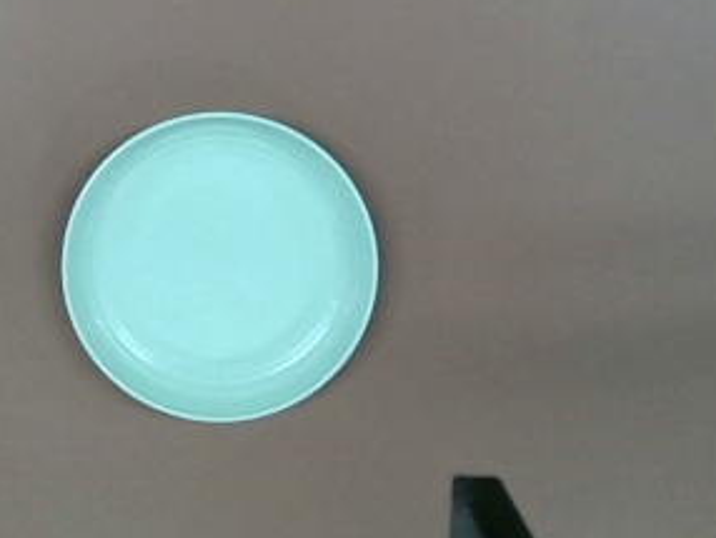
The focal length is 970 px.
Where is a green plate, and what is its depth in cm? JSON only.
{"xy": [221, 263], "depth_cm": 62.9}
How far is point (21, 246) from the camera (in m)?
0.63
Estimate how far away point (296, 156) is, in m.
0.61
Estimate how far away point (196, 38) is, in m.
0.62
